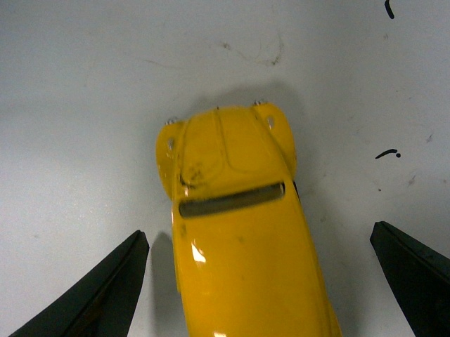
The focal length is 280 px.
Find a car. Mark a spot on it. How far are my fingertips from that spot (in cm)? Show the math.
Where the fingertips would meet: at (247, 234), depth ≈ 10.0 cm
Car: at (239, 232), depth ≈ 7.8 cm
Forward = object depth - fingertip depth = 7.8 - 10.0 = -2.2 cm
Right of the fingertips ≈ -0.4 cm
Down from the fingertips ≈ -0.5 cm
Distance = sqrt(forward^2 + right^2 + down^2) = sqrt((-2.2)^2 + (-0.4)^2 + (-0.5)^2) = 2.3 cm
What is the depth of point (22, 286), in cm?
10.6
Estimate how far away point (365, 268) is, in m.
0.104
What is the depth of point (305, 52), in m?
0.117
